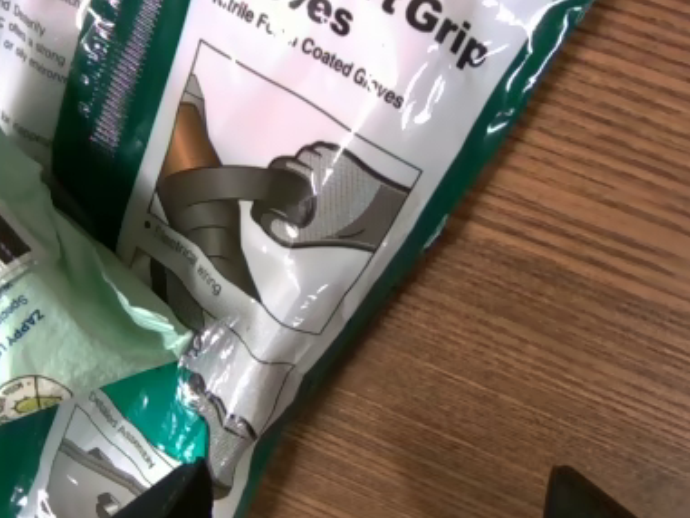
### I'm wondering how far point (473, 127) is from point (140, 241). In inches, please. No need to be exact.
Roughly 3 inches.

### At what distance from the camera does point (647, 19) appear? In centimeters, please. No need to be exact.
That's 10 centimeters.

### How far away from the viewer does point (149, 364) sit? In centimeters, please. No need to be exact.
Roughly 11 centimeters from the viewpoint.

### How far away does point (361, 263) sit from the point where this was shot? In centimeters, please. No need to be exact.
It's about 11 centimeters away.

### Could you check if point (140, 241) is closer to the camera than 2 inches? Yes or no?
No.

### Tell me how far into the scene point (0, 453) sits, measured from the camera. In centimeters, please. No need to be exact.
Approximately 16 centimeters.

